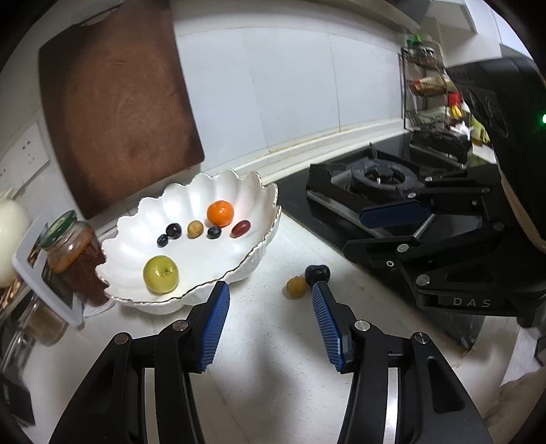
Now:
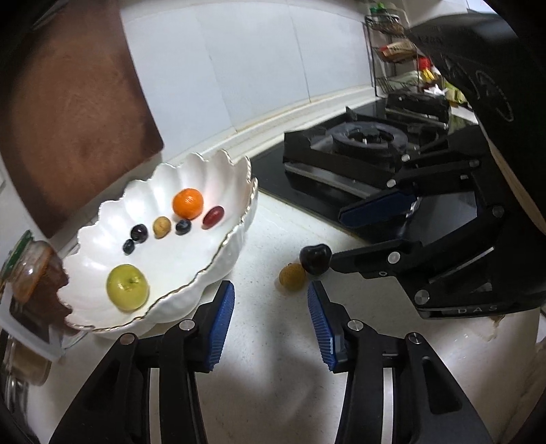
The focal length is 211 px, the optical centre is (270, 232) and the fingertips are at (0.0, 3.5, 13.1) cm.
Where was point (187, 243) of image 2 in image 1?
[216, 246]
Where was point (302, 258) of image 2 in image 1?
[306, 274]
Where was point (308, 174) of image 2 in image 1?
[326, 203]
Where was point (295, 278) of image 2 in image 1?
[298, 288]
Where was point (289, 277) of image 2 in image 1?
[294, 287]
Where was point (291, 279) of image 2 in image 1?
[295, 289]
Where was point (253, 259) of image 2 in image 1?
[268, 268]
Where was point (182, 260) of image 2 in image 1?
[211, 260]
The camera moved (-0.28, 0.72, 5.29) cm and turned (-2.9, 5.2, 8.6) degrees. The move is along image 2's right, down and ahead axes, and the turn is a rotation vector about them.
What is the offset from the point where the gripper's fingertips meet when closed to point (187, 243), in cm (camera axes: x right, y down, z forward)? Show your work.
In image 1: (216, 246)
Lens distortion: too large to triangulate
Depth: about 24.3 cm
Right of the camera: about -10.1 cm
Down from the camera: about 1.4 cm
From the fingertips = (right, down, depth) - fingertips = (-10.1, 1.4, 24.3) - (0.0, 3.5, 13.1) = (-10.1, -2.1, 11.2) cm
Would the fingertips close on that exact spot? no
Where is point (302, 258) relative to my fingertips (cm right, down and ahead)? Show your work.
In image 1: (306, 274)
Lens distortion: too large to triangulate
Depth: about 17.9 cm
Right of the camera = (x - centre x) * depth / focal length = (302 - 270) * 17.9 / 211 = 2.7 cm
Down from the camera = (y - centre y) * depth / focal length = (258 - 232) * 17.9 / 211 = 2.2 cm
From the fingertips = (right, down, depth) - fingertips = (2.7, 2.2, 17.9) - (0.0, 3.5, 13.1) = (2.7, -1.3, 4.8) cm
Would the fingertips close on that exact spot? no
